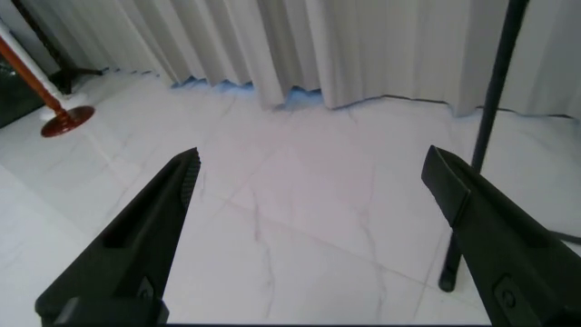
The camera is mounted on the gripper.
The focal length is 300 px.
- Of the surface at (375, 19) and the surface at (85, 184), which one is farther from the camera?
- That's the surface at (85, 184).
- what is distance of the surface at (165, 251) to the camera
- I'd say 0.17 m.
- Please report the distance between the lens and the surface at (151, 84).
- That's 2.24 m.
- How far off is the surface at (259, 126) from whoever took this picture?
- I'd say 1.52 m.
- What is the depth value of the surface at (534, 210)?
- It's about 0.92 m away.
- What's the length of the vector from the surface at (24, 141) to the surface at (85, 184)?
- Around 1.05 m, point to point.
